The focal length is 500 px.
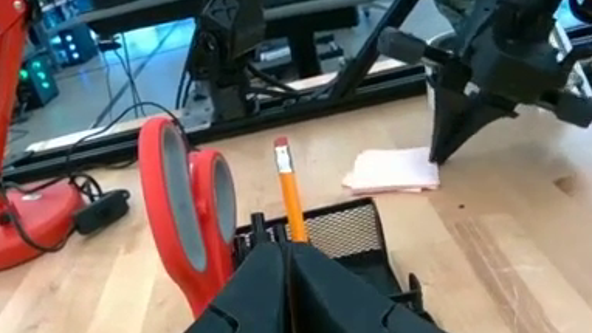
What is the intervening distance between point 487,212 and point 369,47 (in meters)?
0.287

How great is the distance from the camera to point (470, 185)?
0.441 m

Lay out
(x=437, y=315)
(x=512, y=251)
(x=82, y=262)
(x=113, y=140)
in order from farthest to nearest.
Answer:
(x=113, y=140)
(x=82, y=262)
(x=512, y=251)
(x=437, y=315)

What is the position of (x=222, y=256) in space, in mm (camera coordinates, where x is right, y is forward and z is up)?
(-32, 210, -38)

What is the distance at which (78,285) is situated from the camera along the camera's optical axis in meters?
0.415

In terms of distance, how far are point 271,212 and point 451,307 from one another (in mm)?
189

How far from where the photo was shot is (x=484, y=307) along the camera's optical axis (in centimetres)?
31.8

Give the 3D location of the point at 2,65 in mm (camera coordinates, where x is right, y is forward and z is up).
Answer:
(-241, 385, 83)

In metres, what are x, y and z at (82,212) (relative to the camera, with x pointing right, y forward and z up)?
(-0.215, 0.482, -0.047)

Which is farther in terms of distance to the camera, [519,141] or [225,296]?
[519,141]

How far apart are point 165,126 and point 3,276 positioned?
1.190ft

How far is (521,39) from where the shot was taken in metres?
0.404

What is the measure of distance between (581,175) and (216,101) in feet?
1.335

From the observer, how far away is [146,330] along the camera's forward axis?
13.78 inches

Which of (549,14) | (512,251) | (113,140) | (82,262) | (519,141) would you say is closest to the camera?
(512,251)

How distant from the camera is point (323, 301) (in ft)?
0.261

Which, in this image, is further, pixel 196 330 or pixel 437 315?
pixel 437 315

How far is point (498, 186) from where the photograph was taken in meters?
0.432

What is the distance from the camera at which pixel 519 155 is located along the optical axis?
468 mm

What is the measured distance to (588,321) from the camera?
0.968 ft

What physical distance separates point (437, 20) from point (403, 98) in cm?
10.7

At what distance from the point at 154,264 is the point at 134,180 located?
7.65 inches
